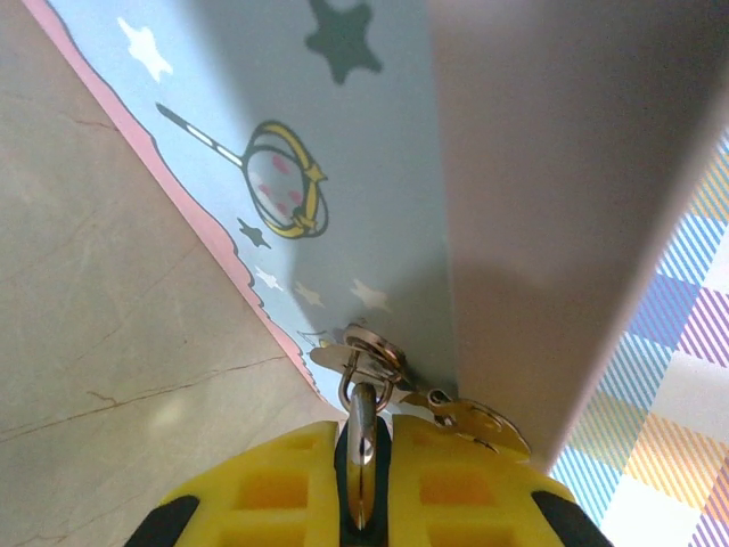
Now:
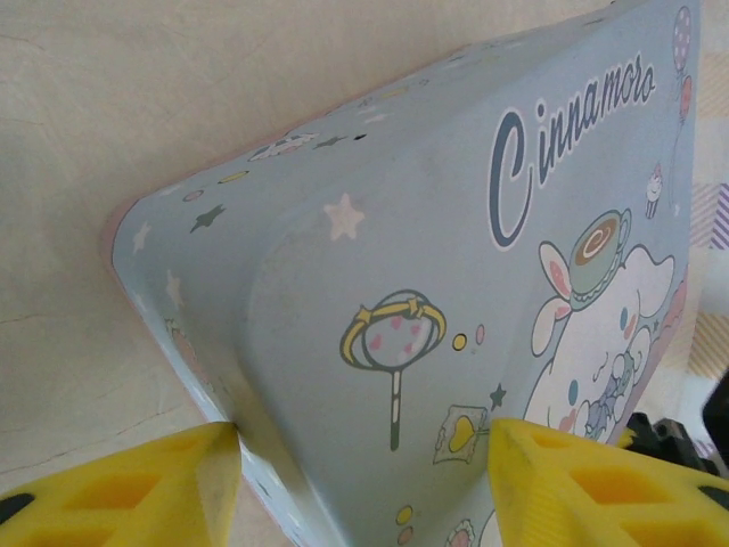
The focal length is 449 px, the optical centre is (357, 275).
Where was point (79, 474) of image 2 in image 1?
on the gripper
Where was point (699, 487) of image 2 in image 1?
on the gripper
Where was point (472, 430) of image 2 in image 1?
moved
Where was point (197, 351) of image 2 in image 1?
moved
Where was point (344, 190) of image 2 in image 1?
moved
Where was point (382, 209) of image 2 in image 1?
moved
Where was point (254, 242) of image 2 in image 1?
moved
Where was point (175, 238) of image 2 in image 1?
moved
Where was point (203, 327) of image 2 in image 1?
moved
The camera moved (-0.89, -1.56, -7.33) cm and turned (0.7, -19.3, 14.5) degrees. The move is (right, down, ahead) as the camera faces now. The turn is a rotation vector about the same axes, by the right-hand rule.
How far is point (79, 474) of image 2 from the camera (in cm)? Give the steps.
In image 1: it moves with the camera, so can't triangulate
Depth: about 6.8 cm
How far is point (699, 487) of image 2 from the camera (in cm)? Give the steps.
In image 1: it moves with the camera, so can't triangulate
Depth: about 6.2 cm
